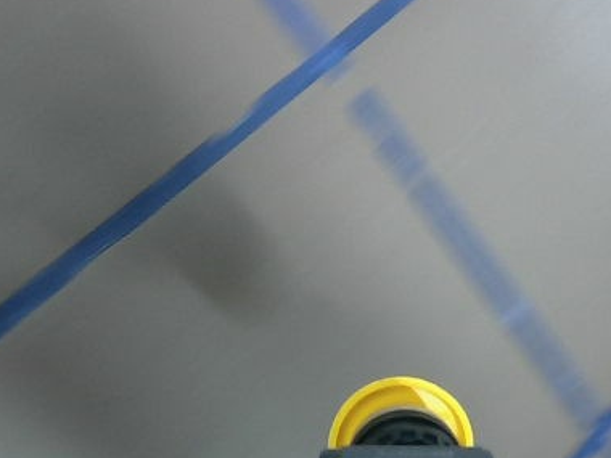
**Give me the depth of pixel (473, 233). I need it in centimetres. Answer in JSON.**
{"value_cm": 34.7}

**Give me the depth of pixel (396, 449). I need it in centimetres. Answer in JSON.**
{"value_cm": 15.4}

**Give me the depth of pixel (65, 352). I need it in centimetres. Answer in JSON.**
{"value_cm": 30.8}

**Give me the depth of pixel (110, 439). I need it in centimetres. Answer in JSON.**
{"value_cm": 31.2}

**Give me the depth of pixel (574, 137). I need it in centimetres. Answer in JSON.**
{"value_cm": 35.9}

